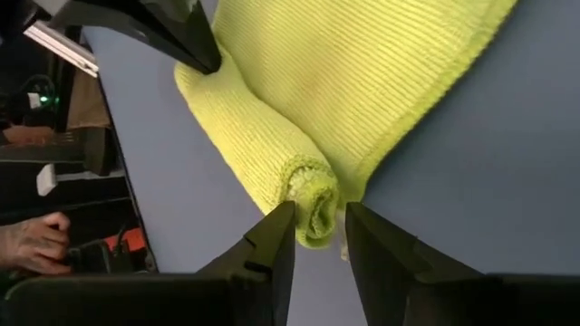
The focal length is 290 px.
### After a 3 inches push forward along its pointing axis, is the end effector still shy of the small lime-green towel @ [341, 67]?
no

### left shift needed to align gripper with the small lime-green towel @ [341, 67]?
no

